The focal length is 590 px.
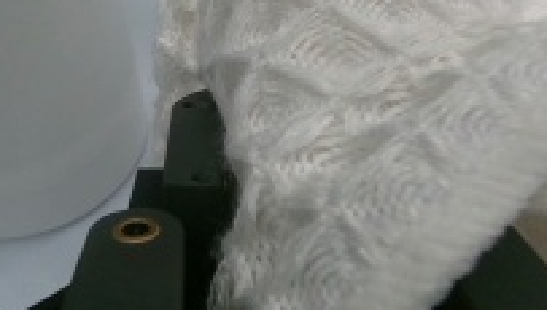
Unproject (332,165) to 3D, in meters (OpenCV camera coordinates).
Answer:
(0.007, 0.001, 0.076)

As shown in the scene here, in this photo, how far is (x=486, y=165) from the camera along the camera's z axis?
70 millimetres

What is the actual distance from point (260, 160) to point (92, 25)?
88 mm

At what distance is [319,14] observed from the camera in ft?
0.28

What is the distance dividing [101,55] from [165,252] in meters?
0.10

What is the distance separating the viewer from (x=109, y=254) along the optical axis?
2.72 inches

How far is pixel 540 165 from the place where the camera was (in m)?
0.07

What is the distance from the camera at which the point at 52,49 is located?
0.460 feet

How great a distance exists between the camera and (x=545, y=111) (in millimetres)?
72

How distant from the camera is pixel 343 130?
78mm

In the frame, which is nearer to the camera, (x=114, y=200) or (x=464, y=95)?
(x=464, y=95)

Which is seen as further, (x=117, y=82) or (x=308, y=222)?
(x=117, y=82)

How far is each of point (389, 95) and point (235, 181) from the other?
0.080 feet

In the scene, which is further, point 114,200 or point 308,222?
point 114,200

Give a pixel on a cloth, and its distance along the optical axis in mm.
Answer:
(408, 55), 80 mm

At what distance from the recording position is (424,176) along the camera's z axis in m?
0.07

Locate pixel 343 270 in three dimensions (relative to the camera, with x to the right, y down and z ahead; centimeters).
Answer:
(0.8, 1.3, 6.8)

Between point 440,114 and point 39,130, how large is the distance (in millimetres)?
115
